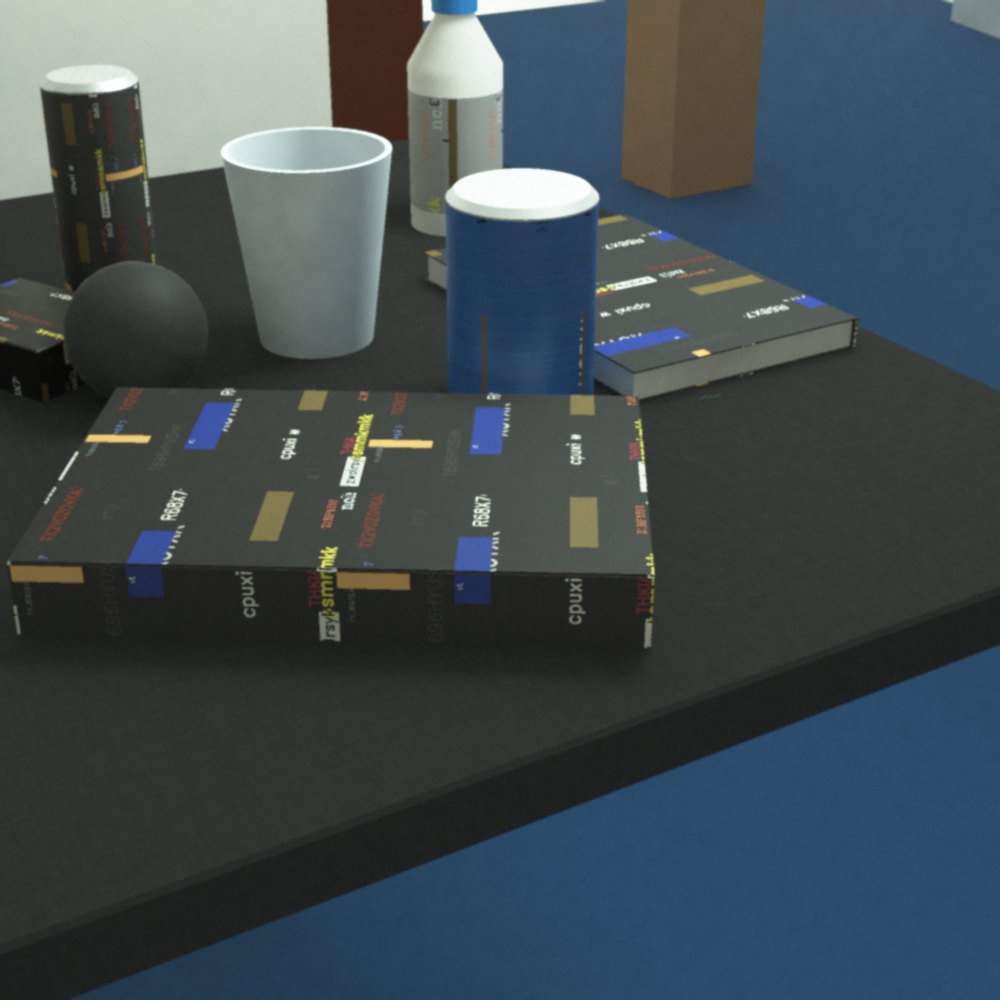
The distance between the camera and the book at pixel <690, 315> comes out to 88.7 cm.
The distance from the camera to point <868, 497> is 73.2 cm.
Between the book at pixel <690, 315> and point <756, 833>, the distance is 104.3 cm.
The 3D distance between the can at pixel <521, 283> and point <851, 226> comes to 313.7 cm.
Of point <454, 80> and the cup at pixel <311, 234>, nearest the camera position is the cup at pixel <311, 234>.
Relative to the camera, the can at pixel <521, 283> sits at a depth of 76.4 cm.
